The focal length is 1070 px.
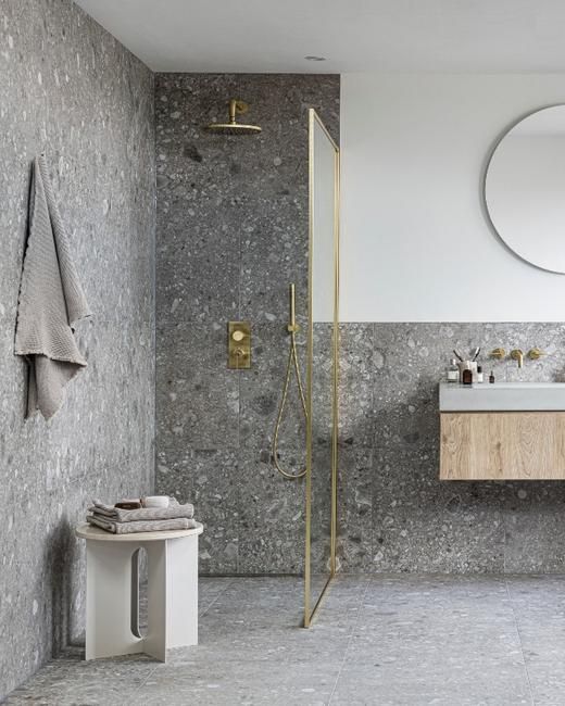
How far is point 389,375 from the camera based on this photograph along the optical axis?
536 centimetres

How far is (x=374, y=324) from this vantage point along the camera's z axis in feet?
17.6

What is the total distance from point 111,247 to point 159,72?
3.83 ft

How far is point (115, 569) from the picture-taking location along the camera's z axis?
3.97 meters

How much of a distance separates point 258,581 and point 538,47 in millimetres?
2815

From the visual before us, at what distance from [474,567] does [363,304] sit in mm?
1422

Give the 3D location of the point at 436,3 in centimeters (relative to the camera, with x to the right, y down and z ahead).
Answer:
(59, -134, 409)

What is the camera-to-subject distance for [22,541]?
361cm

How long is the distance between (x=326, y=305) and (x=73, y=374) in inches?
57.0

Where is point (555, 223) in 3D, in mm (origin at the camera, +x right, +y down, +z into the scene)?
(1349, -641, 5277)

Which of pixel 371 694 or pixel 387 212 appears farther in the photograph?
pixel 387 212

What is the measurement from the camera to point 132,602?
13.2 ft

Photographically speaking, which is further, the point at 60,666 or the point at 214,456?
the point at 214,456

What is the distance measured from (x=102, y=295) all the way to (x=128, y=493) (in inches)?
38.1

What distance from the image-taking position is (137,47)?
4801 millimetres

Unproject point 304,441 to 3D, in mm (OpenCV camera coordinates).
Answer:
(111, 440, 5309)

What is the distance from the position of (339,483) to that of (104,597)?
5.67ft

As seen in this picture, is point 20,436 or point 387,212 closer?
point 20,436

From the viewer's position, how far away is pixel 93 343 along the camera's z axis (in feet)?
14.3

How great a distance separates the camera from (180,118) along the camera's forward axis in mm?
5309

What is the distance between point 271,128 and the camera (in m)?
5.30
